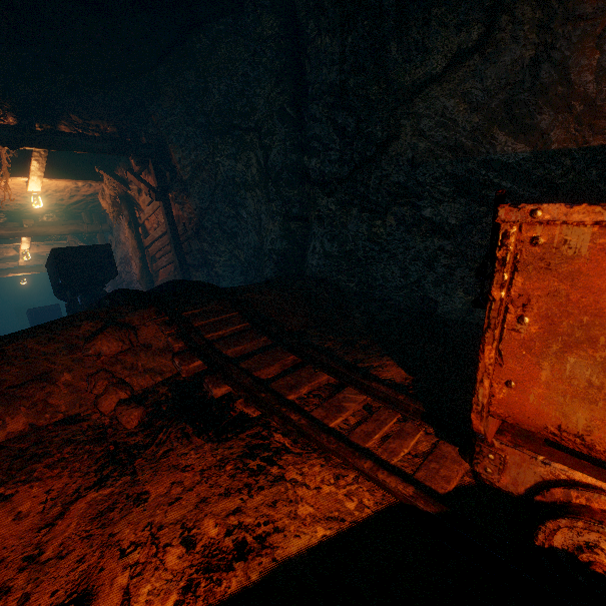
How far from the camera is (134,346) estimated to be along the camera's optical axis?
275cm

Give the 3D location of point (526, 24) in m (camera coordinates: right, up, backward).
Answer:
(2.10, 2.62, -2.96)

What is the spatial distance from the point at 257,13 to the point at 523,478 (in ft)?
22.1

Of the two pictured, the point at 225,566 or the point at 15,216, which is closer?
the point at 225,566

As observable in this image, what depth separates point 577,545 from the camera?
1121 millimetres

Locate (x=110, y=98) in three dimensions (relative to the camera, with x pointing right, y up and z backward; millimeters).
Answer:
(-3983, 4235, -6580)

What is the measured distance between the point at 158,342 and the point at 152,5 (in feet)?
17.6

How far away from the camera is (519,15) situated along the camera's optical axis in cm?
298

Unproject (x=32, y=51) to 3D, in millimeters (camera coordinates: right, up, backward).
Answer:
(-4351, 4048, -5108)

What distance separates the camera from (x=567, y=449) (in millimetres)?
1510

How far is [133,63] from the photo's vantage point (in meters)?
5.85

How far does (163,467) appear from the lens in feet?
5.86

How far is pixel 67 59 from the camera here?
5.42 metres

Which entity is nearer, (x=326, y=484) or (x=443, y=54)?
(x=326, y=484)

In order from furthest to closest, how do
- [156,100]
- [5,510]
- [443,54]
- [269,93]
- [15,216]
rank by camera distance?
1. [15,216]
2. [156,100]
3. [269,93]
4. [443,54]
5. [5,510]

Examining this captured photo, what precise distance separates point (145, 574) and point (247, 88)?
6.36 m

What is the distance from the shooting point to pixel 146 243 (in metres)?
9.70

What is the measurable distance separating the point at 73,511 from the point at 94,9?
6363 millimetres

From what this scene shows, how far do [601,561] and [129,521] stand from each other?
72.5 inches

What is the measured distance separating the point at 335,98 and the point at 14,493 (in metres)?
5.11

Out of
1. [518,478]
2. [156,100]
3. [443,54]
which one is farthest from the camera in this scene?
[156,100]

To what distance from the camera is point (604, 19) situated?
8.28 feet
